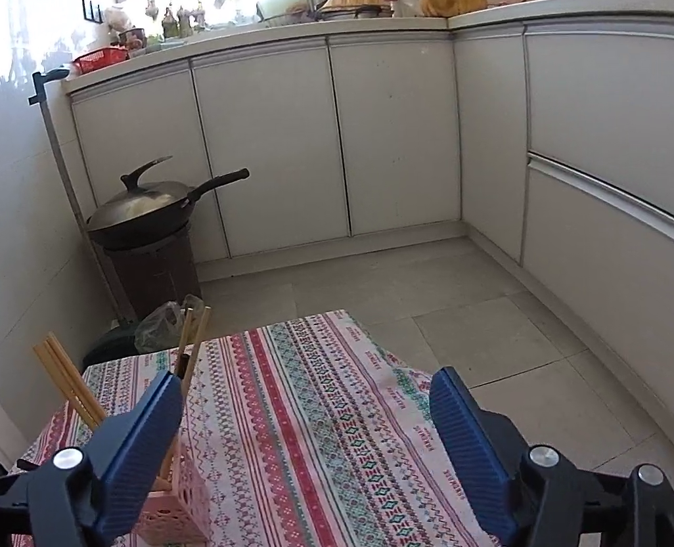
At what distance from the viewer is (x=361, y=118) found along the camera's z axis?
1.166 metres

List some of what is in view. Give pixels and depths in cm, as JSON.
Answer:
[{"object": "floor", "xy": [445, 293], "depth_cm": 114.5}]

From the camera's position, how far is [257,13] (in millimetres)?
1383

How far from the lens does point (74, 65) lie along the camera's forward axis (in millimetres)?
966

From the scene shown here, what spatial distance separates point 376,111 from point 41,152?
967 millimetres

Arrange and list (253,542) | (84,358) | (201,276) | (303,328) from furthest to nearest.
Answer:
(201,276)
(84,358)
(303,328)
(253,542)

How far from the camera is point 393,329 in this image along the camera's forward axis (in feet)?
3.371

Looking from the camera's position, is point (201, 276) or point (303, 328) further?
point (201, 276)

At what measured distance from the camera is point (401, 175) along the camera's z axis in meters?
1.273

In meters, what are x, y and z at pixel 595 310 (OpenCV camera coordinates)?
(0.572, 0.081, 0.759)

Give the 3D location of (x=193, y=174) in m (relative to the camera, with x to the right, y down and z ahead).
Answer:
(-0.429, -0.300, 1.141)

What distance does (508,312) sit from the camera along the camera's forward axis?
102.7cm

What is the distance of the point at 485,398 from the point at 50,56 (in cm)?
144.2

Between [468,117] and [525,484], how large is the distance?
126.3 cm

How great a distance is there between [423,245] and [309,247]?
404 mm

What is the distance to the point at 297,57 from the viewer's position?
1049mm

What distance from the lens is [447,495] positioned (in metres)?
0.346

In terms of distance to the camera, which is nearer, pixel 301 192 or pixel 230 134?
pixel 230 134
